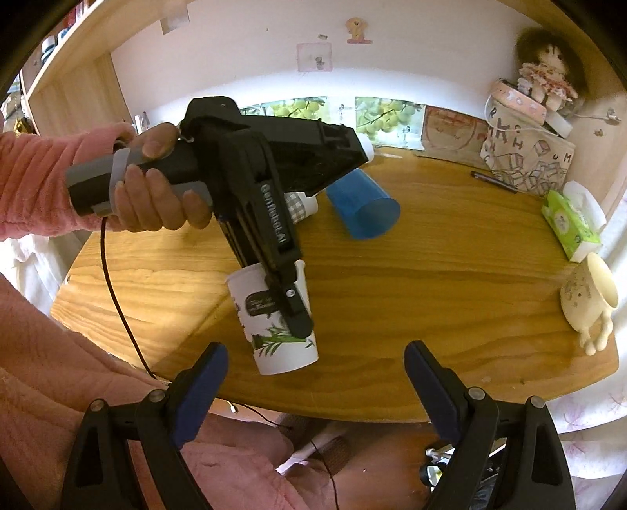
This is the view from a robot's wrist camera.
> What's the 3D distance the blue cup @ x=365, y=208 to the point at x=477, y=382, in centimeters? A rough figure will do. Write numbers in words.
Twenty-three centimetres
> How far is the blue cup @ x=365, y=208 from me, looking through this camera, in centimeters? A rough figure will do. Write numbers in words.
Twenty-six centimetres
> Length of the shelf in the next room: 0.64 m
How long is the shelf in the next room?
0.64 m
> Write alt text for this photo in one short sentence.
A person in pink holds a black gripper grasping a cup over a wooden desk.
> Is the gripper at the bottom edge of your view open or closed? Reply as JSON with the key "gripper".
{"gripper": "open"}
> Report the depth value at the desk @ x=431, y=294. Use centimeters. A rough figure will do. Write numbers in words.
Twenty-five centimetres
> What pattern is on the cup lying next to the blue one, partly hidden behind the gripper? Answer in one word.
Checkered
